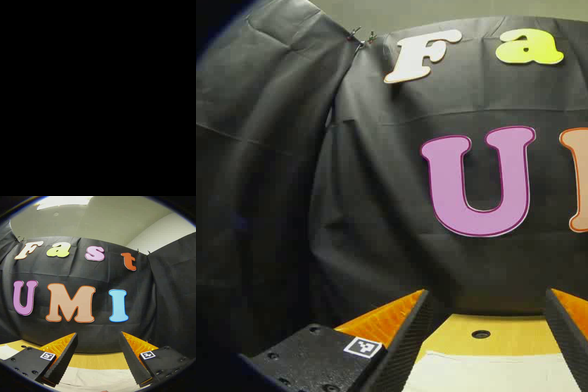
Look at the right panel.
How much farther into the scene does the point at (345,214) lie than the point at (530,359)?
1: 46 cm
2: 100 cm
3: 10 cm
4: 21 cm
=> 1
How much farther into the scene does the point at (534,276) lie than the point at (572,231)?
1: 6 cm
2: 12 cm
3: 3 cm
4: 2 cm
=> 1
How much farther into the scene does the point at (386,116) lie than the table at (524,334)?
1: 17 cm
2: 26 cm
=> 2
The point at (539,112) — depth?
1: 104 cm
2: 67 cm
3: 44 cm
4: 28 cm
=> 3
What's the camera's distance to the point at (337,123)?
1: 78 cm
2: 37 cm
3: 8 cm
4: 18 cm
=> 1
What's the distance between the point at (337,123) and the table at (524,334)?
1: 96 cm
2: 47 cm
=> 1
